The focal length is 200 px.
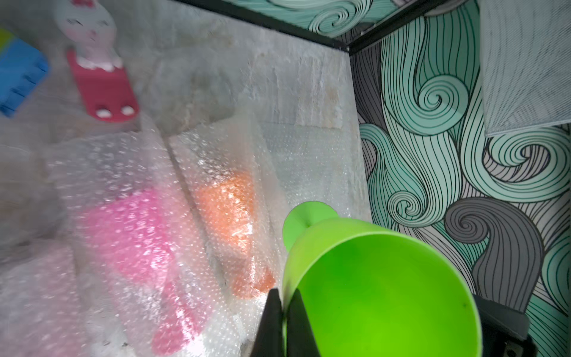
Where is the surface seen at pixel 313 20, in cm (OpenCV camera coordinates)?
(7.6, -36.7, 49.0)

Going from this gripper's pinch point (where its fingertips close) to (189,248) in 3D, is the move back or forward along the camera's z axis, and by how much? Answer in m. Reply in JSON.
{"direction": "forward", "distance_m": 0.146}

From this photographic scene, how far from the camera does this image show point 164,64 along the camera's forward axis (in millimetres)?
291

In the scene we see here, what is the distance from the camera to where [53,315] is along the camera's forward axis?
163 millimetres

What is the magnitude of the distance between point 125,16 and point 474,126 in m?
0.722

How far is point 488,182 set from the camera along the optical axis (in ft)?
1.622

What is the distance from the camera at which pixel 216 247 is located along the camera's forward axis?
0.997 ft

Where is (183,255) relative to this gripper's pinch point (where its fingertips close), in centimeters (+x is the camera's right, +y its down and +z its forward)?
(-11.3, 3.1, 13.5)

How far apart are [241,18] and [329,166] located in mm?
352

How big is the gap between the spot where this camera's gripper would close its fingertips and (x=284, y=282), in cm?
0.8

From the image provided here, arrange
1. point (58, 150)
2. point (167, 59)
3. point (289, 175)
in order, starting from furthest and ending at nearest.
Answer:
1. point (289, 175)
2. point (167, 59)
3. point (58, 150)

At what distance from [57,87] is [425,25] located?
738mm

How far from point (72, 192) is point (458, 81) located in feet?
2.420

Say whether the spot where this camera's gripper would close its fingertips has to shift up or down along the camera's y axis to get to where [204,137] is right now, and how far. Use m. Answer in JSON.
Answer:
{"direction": "up", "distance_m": 0.098}

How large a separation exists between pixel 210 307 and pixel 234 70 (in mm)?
353

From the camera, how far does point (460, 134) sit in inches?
20.10

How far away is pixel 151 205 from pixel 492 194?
0.716 meters

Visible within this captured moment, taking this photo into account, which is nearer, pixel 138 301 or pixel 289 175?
pixel 138 301

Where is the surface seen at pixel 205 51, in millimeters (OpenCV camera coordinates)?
(-127, -199, 330)

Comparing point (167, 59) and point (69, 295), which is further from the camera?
point (167, 59)

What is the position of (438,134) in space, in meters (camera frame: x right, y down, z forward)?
(0.426, -0.117, 0.543)

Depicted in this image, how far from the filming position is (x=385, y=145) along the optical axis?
0.644 m

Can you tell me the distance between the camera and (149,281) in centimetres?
20.7

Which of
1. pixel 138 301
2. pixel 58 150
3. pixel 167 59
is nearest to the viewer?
pixel 58 150

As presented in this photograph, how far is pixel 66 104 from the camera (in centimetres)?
22.4

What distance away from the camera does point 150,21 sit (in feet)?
0.930

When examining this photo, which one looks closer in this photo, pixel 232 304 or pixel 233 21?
pixel 232 304
